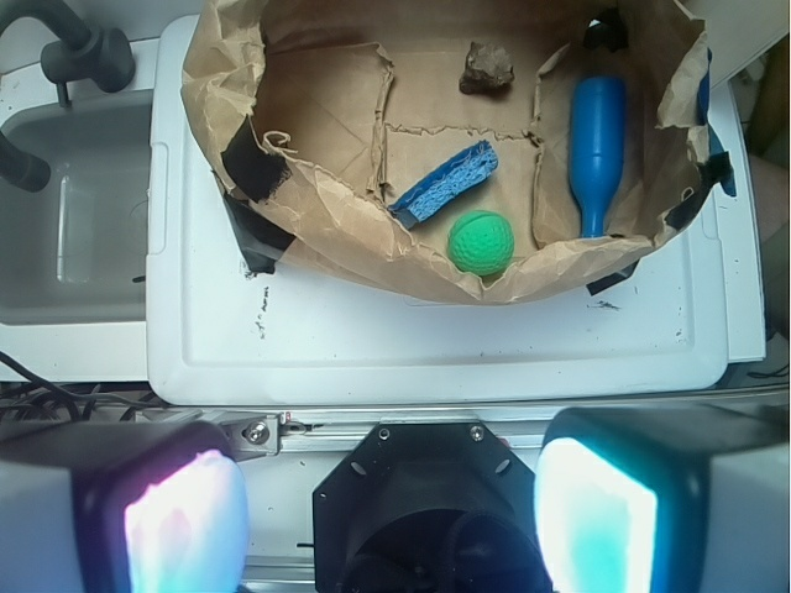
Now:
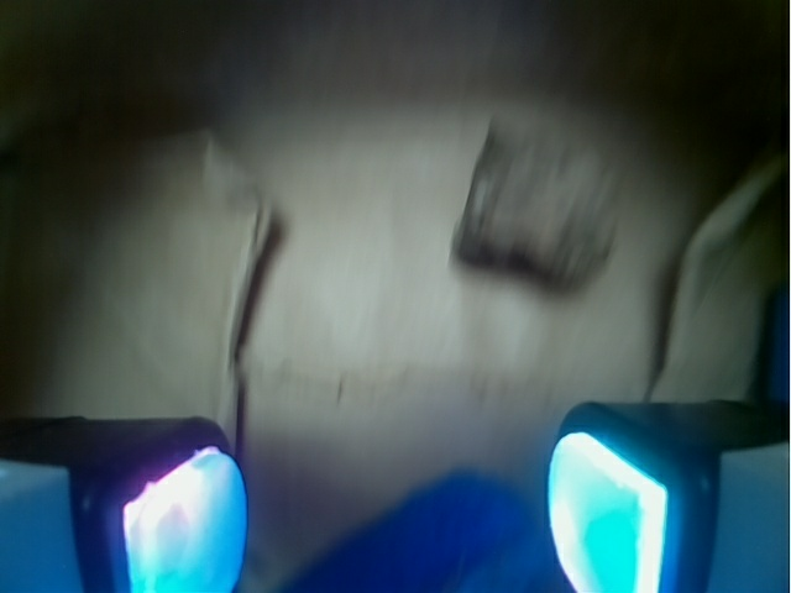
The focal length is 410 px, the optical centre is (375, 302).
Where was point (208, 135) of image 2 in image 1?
[365, 45]
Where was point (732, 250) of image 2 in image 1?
[557, 84]
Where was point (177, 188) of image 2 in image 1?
[353, 64]
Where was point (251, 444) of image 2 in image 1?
[389, 151]
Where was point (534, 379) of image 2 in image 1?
[488, 128]
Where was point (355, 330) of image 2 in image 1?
[425, 113]
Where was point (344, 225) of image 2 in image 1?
[419, 77]
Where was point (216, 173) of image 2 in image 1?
[369, 58]
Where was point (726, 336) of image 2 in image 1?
[555, 113]
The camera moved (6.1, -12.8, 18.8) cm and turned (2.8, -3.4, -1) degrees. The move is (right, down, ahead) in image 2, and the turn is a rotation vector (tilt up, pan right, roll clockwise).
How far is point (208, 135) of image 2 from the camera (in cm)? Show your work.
Same point in image 1: (365, 45)
Lens distortion: too large to triangulate
Depth by eye ≈ 11.5 cm
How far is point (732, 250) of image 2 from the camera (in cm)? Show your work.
Same point in image 1: (557, 84)
Lens distortion: too large to triangulate
Depth by eye ≈ 9.5 cm
